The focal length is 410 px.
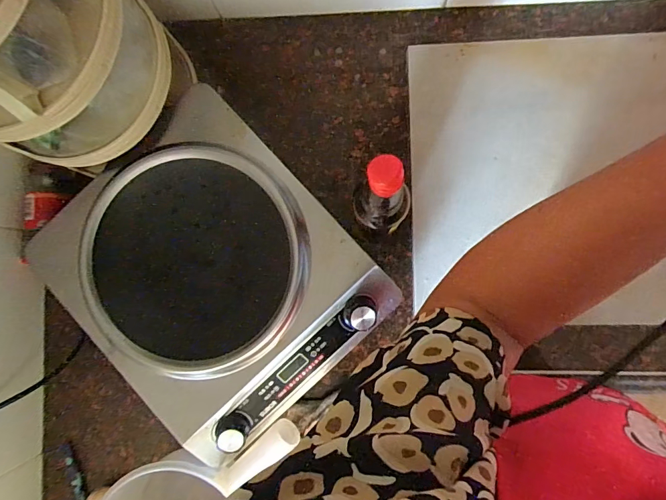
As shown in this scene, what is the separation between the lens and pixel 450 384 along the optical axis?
0.240 meters

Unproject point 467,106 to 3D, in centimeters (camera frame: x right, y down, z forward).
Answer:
(18.3, -19.4, 56.2)

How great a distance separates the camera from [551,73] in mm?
575

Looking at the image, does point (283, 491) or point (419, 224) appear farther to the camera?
point (419, 224)

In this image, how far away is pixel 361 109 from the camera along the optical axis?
0.614 metres

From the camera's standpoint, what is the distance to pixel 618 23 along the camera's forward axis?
594 millimetres

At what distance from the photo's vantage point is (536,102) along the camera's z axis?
575 mm

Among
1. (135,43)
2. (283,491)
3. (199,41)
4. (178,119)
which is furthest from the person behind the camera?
(199,41)

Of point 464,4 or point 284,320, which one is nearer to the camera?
point 284,320

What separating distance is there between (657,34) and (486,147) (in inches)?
11.05

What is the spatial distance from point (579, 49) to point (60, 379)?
838 millimetres

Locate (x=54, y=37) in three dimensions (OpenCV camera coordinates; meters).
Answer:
(-0.273, -0.208, 0.405)

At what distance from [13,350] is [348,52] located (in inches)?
31.06

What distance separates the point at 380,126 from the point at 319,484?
0.510m

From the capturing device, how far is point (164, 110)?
54.0 cm

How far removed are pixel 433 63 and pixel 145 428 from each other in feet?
2.171

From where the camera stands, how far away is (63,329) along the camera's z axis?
0.573 meters

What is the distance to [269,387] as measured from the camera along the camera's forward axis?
515 millimetres

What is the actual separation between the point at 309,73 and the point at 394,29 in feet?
0.466

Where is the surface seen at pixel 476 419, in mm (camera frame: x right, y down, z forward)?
(82, 97, 236)

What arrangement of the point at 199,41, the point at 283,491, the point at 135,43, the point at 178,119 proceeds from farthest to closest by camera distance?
the point at 199,41 > the point at 178,119 > the point at 135,43 > the point at 283,491

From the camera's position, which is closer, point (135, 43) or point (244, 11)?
point (135, 43)

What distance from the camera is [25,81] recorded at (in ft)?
1.322
